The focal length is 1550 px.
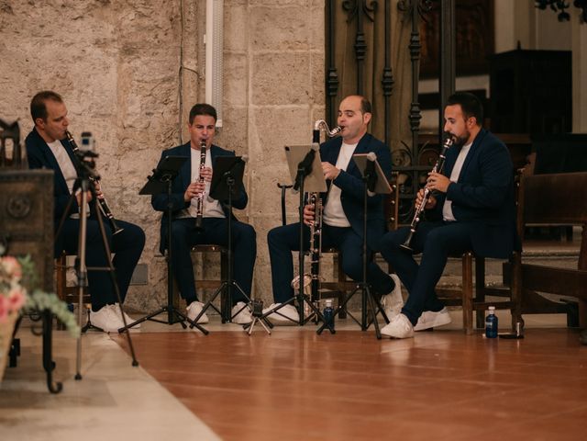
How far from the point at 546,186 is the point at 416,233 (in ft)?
2.53

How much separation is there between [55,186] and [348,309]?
2.49m

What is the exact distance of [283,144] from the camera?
405 inches

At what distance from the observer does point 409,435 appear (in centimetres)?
498

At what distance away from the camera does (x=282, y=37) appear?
1026cm

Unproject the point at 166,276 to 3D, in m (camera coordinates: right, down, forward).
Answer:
(-0.83, 0.36, 10.09)

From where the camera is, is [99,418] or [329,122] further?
[329,122]

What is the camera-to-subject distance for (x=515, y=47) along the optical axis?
19.1 metres

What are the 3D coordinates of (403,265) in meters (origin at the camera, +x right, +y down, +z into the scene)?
(0.63, 0.26, 8.86)

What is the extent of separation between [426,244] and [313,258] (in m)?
0.88

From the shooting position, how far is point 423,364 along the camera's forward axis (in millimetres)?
7057

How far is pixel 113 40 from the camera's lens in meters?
10.0

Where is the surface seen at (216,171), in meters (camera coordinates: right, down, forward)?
(-0.43, -0.28, 8.71)

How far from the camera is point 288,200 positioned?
10238mm

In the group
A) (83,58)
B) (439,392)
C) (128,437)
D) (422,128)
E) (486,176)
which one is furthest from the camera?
(422,128)

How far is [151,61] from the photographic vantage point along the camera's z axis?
10.0 metres

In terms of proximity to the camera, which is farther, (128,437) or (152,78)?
(152,78)

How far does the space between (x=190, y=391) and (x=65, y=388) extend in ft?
1.66

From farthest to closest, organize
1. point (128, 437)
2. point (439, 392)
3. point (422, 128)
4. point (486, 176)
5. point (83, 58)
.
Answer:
point (422, 128)
point (83, 58)
point (486, 176)
point (439, 392)
point (128, 437)

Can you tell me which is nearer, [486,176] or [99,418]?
[99,418]

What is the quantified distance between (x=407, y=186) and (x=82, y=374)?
4736 mm

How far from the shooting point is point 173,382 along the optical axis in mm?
6335

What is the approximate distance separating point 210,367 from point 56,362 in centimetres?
72
